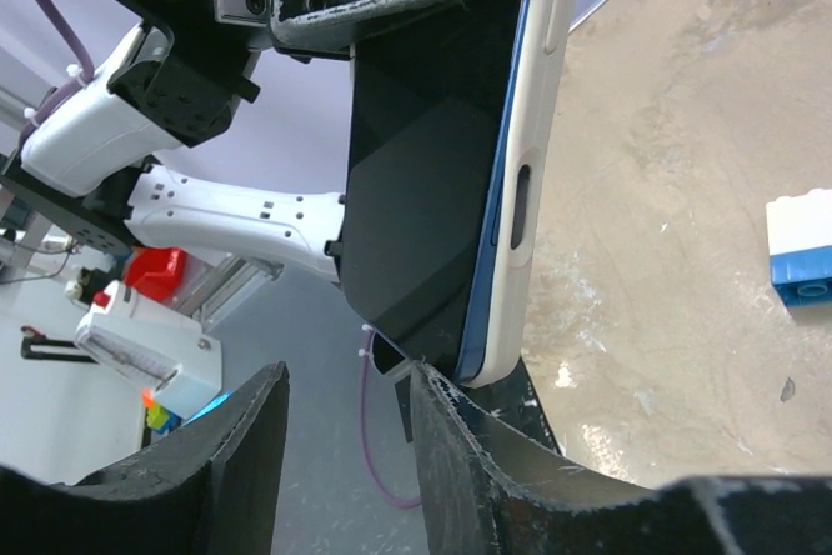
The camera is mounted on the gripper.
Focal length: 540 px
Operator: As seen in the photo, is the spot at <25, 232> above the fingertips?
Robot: Yes
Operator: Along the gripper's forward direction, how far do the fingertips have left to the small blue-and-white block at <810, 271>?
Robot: Approximately 137 millimeters
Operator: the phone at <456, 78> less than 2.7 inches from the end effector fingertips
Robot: No
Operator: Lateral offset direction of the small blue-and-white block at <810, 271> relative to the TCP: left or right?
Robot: Right
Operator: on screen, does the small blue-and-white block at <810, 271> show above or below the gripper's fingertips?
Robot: Above
